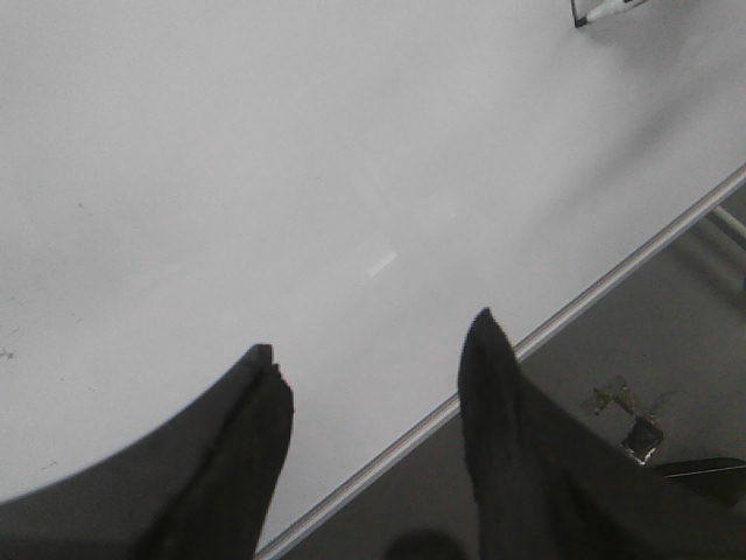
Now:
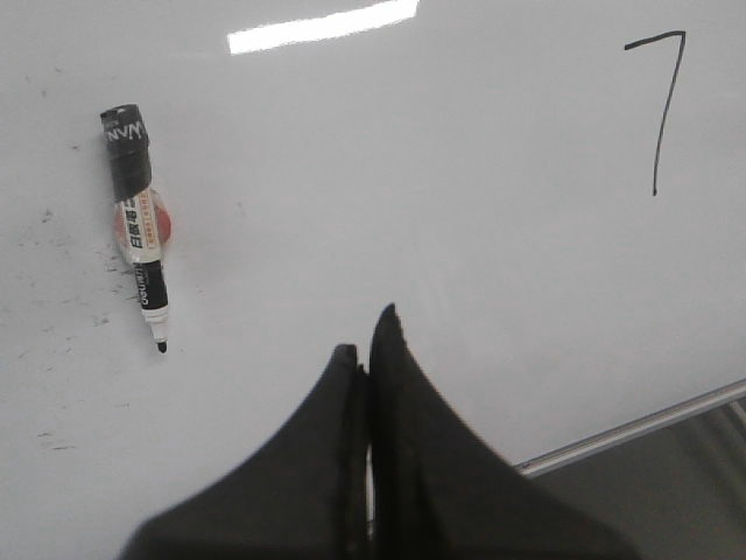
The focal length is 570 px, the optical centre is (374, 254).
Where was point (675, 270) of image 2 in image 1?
[605, 110]
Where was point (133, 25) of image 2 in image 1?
out of view
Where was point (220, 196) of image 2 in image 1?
[38, 207]
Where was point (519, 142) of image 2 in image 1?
[390, 20]
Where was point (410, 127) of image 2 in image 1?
[249, 43]
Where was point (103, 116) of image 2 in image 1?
out of view
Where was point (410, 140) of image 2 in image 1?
[255, 59]
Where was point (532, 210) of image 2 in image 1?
[430, 97]
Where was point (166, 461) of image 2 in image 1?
hidden
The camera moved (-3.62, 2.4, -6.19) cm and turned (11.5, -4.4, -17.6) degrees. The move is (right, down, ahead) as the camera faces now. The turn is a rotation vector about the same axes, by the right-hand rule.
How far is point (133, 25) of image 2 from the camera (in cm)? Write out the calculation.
Same point in image 1: out of view, so can't triangulate
Estimated depth ≈ 29.7 cm
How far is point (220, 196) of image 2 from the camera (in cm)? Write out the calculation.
Same point in image 1: (38, 207)
Lens distortion: small
Without the rotation = (38, 207) rotated by (-11.5, 4.4, 17.6) degrees = (109, 231)
Shift in x = 109 - 220 = -111 px
Pixels from centre = 109 - 374 = -265 px
Depth = (focal length × move right - pixels from centre × move ahead) / shift = (570 × (-3.62) - (-265) × (-6.19)) / (-111) = (-2063.4 - 1640.35) / (-111) = -3703.75 / (-111) = 33.4 cm
